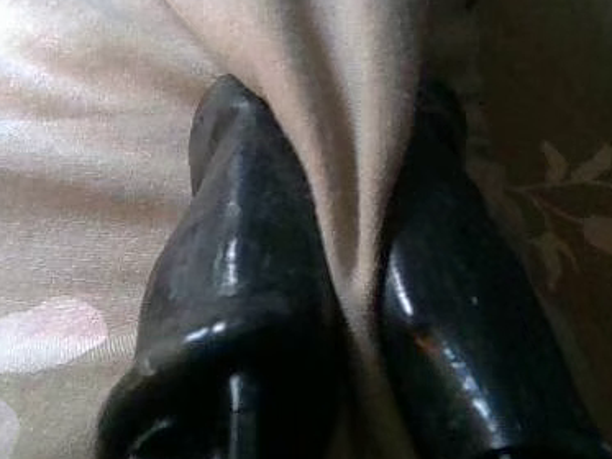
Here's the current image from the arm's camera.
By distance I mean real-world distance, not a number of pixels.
Between the point at <105, 5> and the point at <394, 112>, the distance is 6.4 cm.
Looking at the flowered bedsheet @ <573, 182> and the point at <104, 245>, what sits nearer the lens is the point at <104, 245>.
In this image, the depth of the point at <374, 328> is roughly 5.9 cm.
From where the picture was taken, the point at <64, 89> is about 10.5 cm away.
